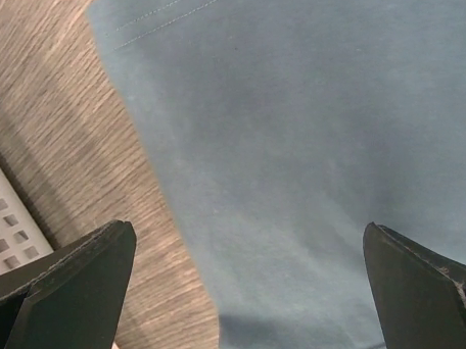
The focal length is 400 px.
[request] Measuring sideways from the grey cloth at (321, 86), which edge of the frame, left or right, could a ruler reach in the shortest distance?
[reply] Right.
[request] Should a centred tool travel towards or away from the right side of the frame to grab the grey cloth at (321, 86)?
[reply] Towards.
